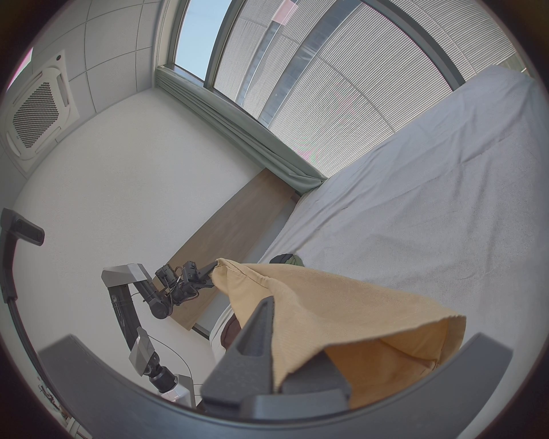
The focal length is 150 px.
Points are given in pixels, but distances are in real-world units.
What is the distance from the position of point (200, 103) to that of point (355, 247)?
1820 mm

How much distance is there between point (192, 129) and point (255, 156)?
0.769 meters

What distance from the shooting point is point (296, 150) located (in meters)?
1.277

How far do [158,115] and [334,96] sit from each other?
1.742 meters

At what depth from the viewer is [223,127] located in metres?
1.294

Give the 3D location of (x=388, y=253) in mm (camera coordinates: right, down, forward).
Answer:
(266, 78, 288)

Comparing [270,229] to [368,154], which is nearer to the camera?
[368,154]

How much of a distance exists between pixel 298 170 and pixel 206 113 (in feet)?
3.729

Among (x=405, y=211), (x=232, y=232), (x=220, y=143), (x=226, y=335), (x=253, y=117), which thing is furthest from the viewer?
(x=220, y=143)

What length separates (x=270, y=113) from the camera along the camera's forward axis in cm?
115.4

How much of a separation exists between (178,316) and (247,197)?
1025mm

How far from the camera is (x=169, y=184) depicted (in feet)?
3.375

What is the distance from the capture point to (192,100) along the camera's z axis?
1.190 meters

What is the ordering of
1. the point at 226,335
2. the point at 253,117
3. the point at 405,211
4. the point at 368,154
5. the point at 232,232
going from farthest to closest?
the point at 253,117, the point at 232,232, the point at 368,154, the point at 226,335, the point at 405,211

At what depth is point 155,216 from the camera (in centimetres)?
90.9

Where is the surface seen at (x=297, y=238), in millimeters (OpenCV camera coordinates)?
(127, 102, 801)

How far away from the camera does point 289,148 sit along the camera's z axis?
3.938ft

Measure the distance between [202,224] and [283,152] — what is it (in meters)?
0.904

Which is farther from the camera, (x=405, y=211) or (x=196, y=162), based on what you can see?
(x=196, y=162)

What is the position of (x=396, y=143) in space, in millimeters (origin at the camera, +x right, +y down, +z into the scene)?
(644, -402, 585)

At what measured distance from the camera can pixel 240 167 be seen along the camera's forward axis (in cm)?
138.8

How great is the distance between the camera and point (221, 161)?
1317mm

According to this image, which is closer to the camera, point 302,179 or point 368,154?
point 368,154
